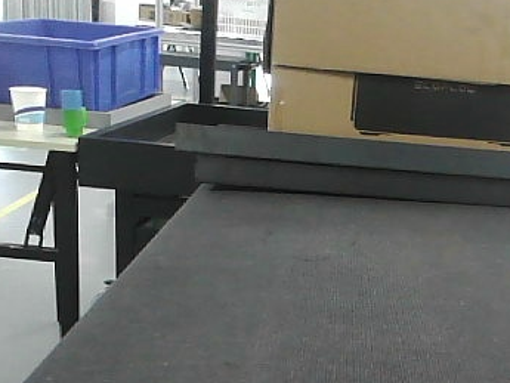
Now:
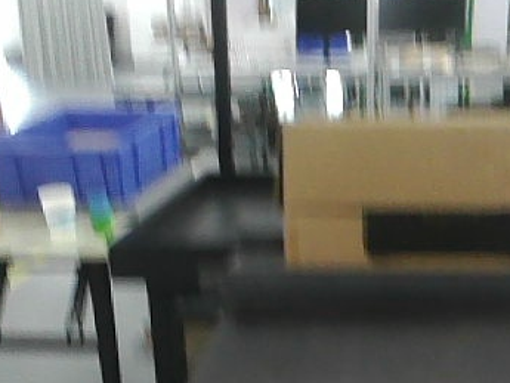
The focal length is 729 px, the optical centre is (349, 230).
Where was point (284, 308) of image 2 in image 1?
[263, 176]
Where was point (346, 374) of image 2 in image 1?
[326, 227]
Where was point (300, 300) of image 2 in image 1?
[281, 169]
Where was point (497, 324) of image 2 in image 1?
[485, 209]
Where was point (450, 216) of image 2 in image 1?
[444, 92]
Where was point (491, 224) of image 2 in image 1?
[487, 103]
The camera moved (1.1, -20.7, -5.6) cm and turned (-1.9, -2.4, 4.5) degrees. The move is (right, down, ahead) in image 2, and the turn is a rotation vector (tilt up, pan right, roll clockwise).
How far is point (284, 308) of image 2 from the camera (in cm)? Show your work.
Same point in image 1: (263, 176)
Lens distortion: small
With the camera's turn undone = (263, 176) rotated by (1.9, 2.4, -4.5) degrees = (289, 158)
Disparity in y = 158 - 308 = -150 px
Pixels from centre = 158 - 230 = -72 px
Depth = (focal length * move down - pixels from centre * move ahead) / disparity = (729 * (-20.7) - (-72) * (-5.6)) / (-150) = (-15090.3 - 403.2) / (-150) = -15493.5 / (-150) = 103.3 cm
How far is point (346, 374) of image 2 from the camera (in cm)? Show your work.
Same point in image 1: (326, 227)
Lens distortion: small
With the camera's turn undone = (326, 227) rotated by (1.9, 2.4, -4.5) degrees = (355, 203)
Disparity in y = 203 - 374 = -171 px
Pixels from centre = 203 - 230 = -27 px
Depth = (focal length * move down - pixels from centre * move ahead) / disparity = (729 * (-20.7) - (-27) * (-5.6)) / (-171) = (-15090.3 - 151.2) / (-171) = -15241.5 / (-171) = 89.1 cm
